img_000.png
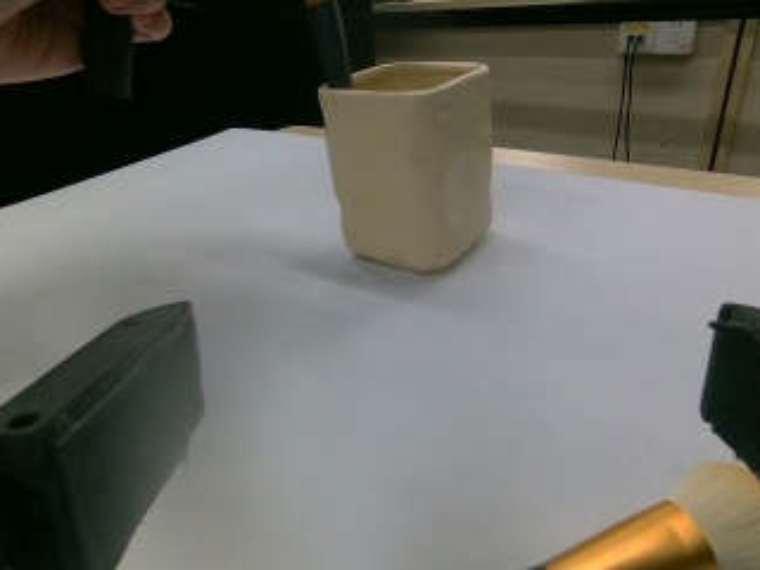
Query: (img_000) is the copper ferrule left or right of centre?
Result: right
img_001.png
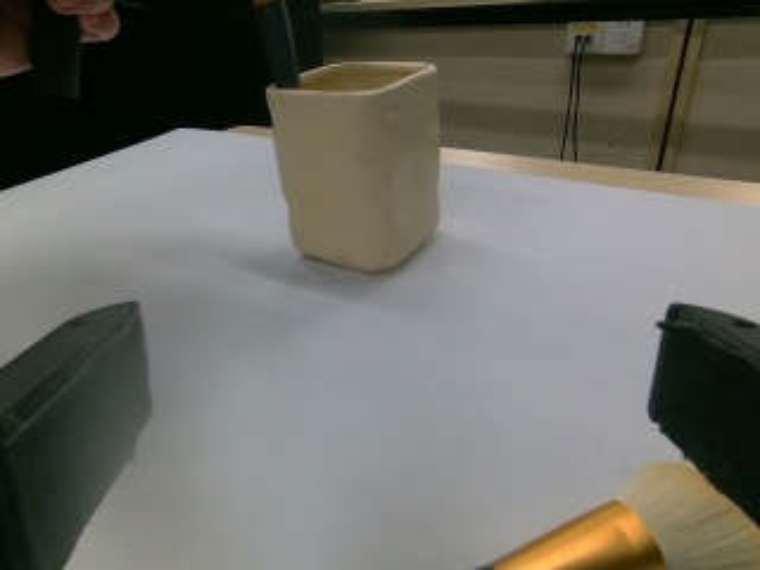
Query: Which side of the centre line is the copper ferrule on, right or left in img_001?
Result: right
